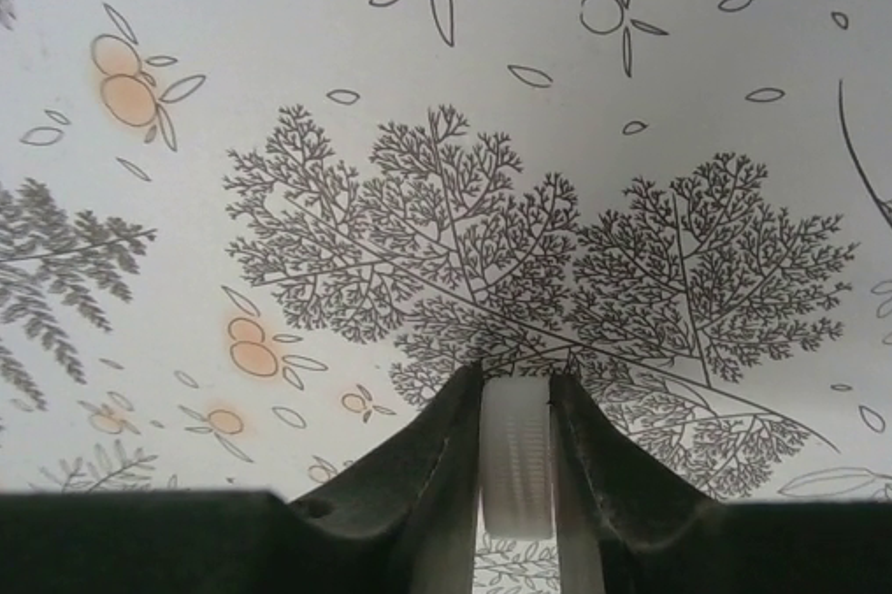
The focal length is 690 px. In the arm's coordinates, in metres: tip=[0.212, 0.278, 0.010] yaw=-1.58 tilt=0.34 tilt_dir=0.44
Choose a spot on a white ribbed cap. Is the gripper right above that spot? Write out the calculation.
White ribbed cap: at (517, 461)
Spot straight below the gripper: (515, 386)
Gap right in the picture ≈ 0.003 m
Gap up in the picture ≈ -0.004 m
Picture right, in the arm's axes = (cos(yaw), sin(yaw)) = (cos(-1.58), sin(-1.58)) = (-0.009, -1.000)
Picture up, in the arm's axes = (-sin(yaw), cos(yaw)) = (1.000, -0.009)
Move = gap right · picture right + gap up · picture up = 0.003 · (-0.009, -1.000) + (-0.004) · (1.000, -0.009) = (-0.004, -0.003) m
New position = tip + move = (0.212, 0.278) + (-0.004, -0.003) = (0.208, 0.275) m
Length of the move = √((-0.004)² + (-0.003)²) = 0.005 m
Lined up (within 0.02 m)? 0.005 < 0.02, so yes
